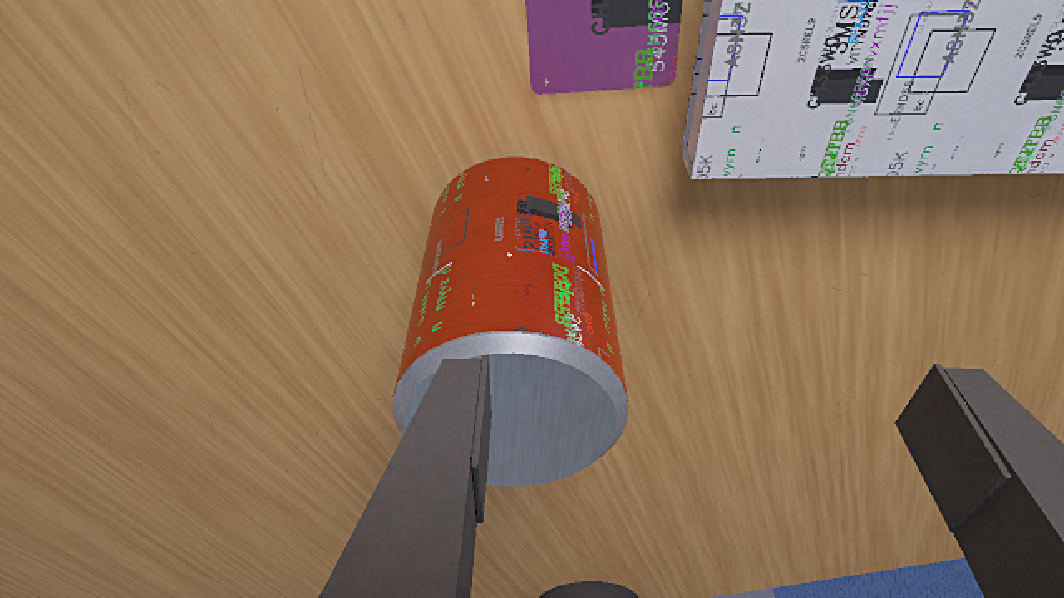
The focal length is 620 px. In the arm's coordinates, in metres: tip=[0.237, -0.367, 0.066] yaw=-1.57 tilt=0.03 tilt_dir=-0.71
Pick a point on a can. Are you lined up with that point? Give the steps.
Can: pixel (522, 313)
Going straight down, the gripper lands at: (605, 42)
Offset right in the picture ≈ -0.029 m
Offset up in the picture ≈ -0.044 m
Picture right, in the arm's axes = (cos(yaw), sin(yaw)) = (cos(-1.57), sin(-1.57)) = (0.001, -1.000)
Picture up, in the arm's axes = (-sin(yaw), cos(yaw)) = (1.000, 0.001)
Move = offset right * picture right + offset up * picture up = -0.029 * (0.001, -1.000) + (-0.044) * (1.000, 0.001) = (-0.044, 0.029) m
Target = tip + move = (0.237, -0.367) + (-0.044, 0.029) = (0.193, -0.338) m
Length of the move = sqrt((-0.044)^2 + 0.029^2) = 0.053 m
Lined up (within 0.02 m)? 0.053 >= 0.02, so no
